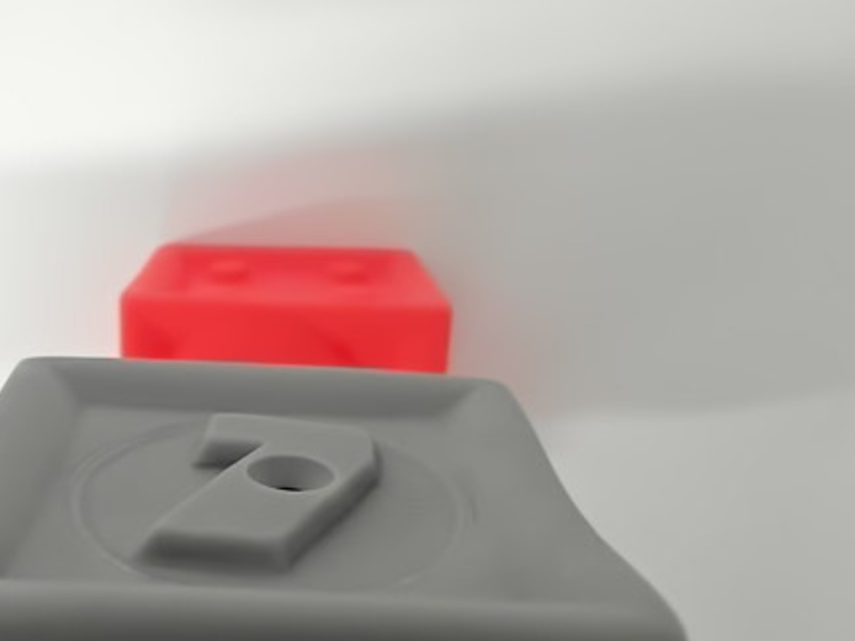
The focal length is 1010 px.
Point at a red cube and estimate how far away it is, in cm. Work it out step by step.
Location: (206, 303)
Opposite edges: (122, 296), (448, 312)
Span in pixels = sqrt((448 - 122)^2 + (312 - 296)^2) = 326 px
Physical span ≈ 5.3 cm
Depth = focal length * physical span / span in pixels = 1010 * 5.3 / 326 = 16.4 cm
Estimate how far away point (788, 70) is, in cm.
20.0
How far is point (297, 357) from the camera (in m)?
0.17
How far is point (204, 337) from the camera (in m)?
0.16
